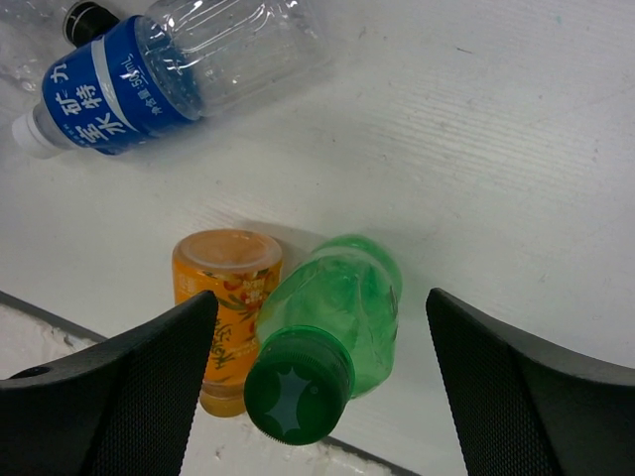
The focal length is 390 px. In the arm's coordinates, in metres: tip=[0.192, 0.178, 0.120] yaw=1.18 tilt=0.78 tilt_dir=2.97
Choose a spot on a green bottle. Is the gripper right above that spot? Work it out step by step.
Green bottle: pixel (343, 307)
Going straight down, the gripper lands at: (321, 291)
Offset right in the image ≈ 0.010 m
Offset up in the image ≈ -0.003 m
Image right, in the arm's axes = (cos(yaw), sin(yaw)) = (cos(1.18), sin(1.18)) = (0.381, 0.925)
Image up, in the arm's axes = (-sin(yaw), cos(yaw)) = (-0.925, 0.381)
Move = offset right × image right + offset up × image up = 0.010 × (0.381, 0.925) + (-0.003) × (-0.925, 0.381) = (0.007, 0.008) m
New position = tip + move = (0.192, 0.178) + (0.007, 0.008) = (0.199, 0.186) m
Length of the move = √(0.007² + 0.008²) = 0.011 m
Lined up (within 0.02 m)? 0.011 < 0.02, so yes
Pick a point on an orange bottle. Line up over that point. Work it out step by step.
Orange bottle: pixel (226, 297)
Going straight down, the gripper lands at: (321, 291)
Offset right in the image ≈ -0.060 m
Offset up in the image ≈ -0.016 m
Image right, in the arm's axes = (cos(yaw), sin(yaw)) = (cos(1.18), sin(1.18)) = (0.381, 0.925)
Image up, in the arm's axes = (-sin(yaw), cos(yaw)) = (-0.925, 0.381)
Move = offset right × image right + offset up × image up = -0.060 × (0.381, 0.925) + (-0.016) × (-0.925, 0.381) = (-0.008, -0.062) m
New position = tip + move = (0.192, 0.178) + (-0.008, -0.062) = (0.184, 0.116) m
Length of the move = √((-0.008)² + (-0.062)²) = 0.063 m
Lined up before the move (within 0.02 m)? 0.063 ≥ 0.02, so no
